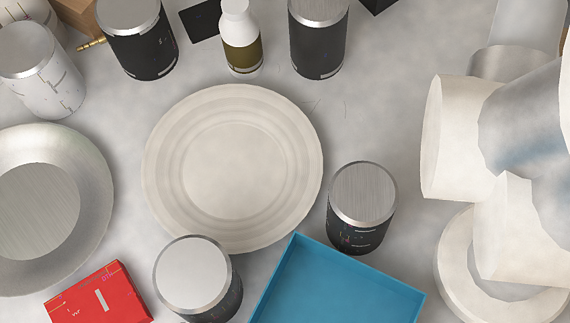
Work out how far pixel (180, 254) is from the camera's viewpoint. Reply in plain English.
The picture puts pixel (180, 254) at a depth of 0.577 m.
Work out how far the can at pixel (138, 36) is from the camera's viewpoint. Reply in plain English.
The picture puts the can at pixel (138, 36) at a depth of 0.680 m.
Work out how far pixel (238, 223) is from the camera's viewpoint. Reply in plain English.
The picture puts pixel (238, 223) at a depth of 0.693 m.
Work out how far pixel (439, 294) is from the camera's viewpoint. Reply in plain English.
The picture puts pixel (439, 294) at a depth of 0.662 m.
